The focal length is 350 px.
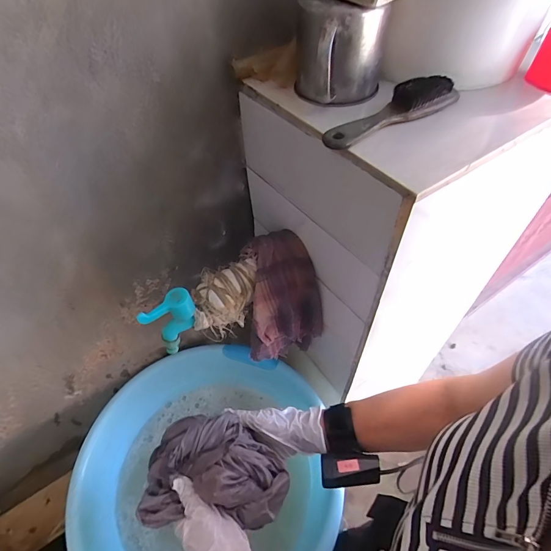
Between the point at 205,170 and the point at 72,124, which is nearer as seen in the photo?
the point at 72,124

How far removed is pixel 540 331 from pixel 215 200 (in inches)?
61.23

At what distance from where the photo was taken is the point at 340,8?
1.026ft

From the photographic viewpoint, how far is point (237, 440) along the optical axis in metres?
0.40

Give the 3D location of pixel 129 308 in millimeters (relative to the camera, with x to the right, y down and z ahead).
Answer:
(-237, 53, 574)

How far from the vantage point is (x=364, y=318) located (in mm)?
443

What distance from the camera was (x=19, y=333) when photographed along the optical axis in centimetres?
49.3

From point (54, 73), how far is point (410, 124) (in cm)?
34.1

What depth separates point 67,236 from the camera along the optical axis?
0.44 meters

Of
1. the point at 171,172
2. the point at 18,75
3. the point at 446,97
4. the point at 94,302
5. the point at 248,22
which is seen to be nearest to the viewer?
the point at 18,75

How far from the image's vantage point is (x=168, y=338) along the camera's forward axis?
17.79 inches

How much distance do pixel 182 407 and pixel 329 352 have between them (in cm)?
35.8

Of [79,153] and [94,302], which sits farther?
[94,302]

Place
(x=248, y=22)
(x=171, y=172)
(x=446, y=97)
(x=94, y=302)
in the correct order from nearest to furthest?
(x=446, y=97)
(x=248, y=22)
(x=171, y=172)
(x=94, y=302)

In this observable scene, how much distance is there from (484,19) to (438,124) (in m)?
0.10

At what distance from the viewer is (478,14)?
1.101ft

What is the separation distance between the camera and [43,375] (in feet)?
1.86

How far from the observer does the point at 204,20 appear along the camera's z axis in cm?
37.1

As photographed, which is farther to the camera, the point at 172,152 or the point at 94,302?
the point at 94,302

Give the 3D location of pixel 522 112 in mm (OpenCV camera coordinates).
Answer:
(248, -164, 354)

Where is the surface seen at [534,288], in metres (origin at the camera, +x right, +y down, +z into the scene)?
(1.086, 0.055, 1.476)

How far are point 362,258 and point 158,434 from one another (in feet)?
1.90

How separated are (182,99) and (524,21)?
0.36m
